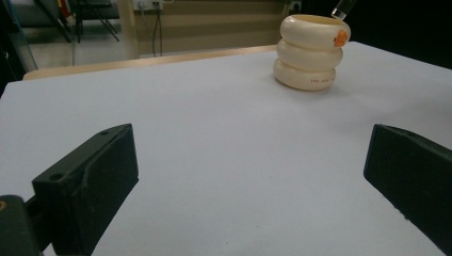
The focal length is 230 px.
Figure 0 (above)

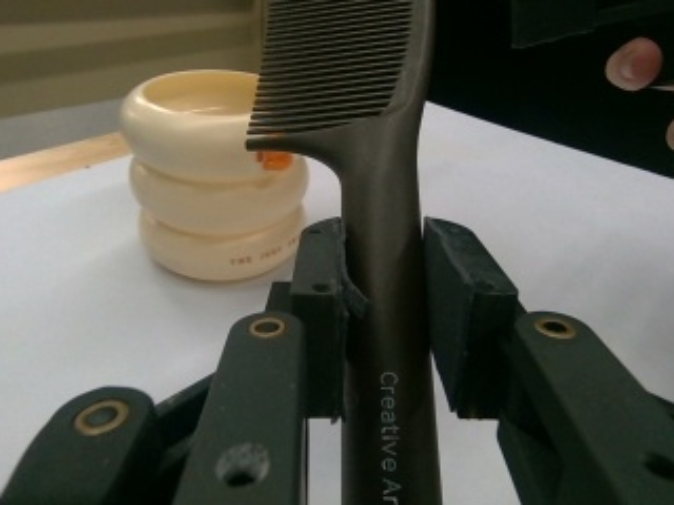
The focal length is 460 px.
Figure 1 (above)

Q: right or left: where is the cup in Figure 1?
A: left
